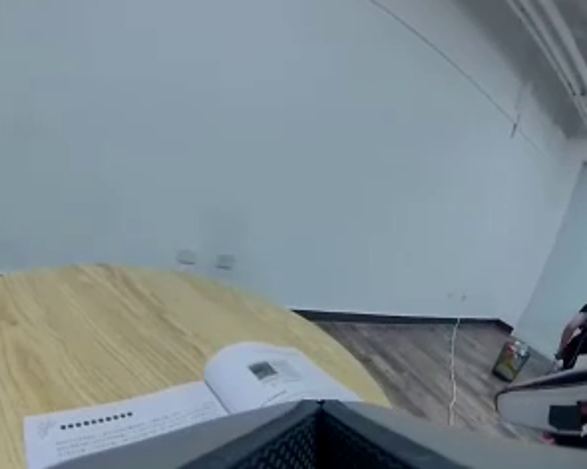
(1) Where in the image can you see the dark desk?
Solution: This image doesn't seem to have a dark desk in it.
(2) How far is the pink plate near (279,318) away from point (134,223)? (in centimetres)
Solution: I can't answer that: there isn't a pink plate in the photo.
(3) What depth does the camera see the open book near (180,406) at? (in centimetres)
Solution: 25cm
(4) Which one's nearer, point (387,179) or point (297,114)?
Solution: point (297,114)
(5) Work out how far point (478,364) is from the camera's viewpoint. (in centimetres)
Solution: 209cm
